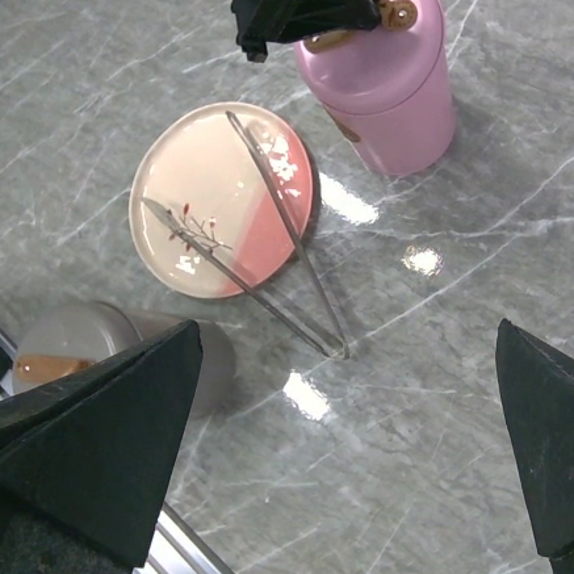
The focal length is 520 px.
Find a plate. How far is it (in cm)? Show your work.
Location: (196, 168)
Endpoints: (151, 271), (292, 130)
Size in the image = sqrt((292 - 151)**2 + (271 - 130)**2) = 199 px
Actual size ~ 20.9 cm
Distance = focal length * actual size / size in the image = 520 * 20.9 / 199 = 54.6 cm
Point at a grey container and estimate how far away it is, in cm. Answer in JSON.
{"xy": [78, 346], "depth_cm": 36.8}
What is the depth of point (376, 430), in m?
0.475
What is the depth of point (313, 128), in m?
0.538
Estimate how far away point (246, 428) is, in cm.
50.4
